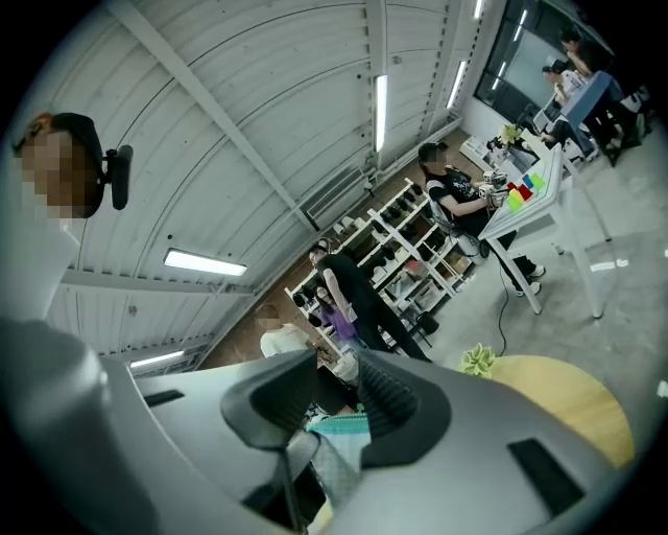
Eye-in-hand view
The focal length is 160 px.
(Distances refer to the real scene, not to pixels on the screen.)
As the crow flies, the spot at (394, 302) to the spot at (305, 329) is 189 cm.
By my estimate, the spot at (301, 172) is 209 cm from the camera.
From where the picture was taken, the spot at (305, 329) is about 315 cm away.
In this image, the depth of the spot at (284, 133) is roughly 142 cm.
